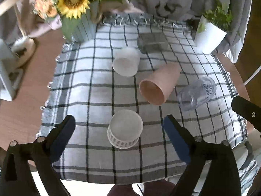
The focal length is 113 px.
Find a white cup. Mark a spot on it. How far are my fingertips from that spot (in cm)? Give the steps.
Where the fingertips would meet: pixel (119, 113), depth ~ 13.1 cm
White cup: pixel (126, 63), depth ~ 28.7 cm
Ahead = object depth - fingertip depth = 28.7 - 13.1 = 15.6 cm
Right of the fingertips ~ 1.9 cm
Down from the fingertips ~ -8.7 cm
Total distance = sqrt(ahead**2 + right**2 + down**2) = sqrt(15.6**2 + 1.9**2 + (-8.7)**2) = 18.0 cm
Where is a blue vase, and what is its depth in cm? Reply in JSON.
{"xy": [82, 27], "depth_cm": 34.5}
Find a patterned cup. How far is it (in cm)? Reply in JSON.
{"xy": [124, 129], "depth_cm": 16.2}
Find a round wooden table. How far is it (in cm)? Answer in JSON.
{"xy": [29, 88], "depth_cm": 29.9}
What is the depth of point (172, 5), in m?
0.399
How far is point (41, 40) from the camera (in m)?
0.442
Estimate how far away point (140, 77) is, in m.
0.324
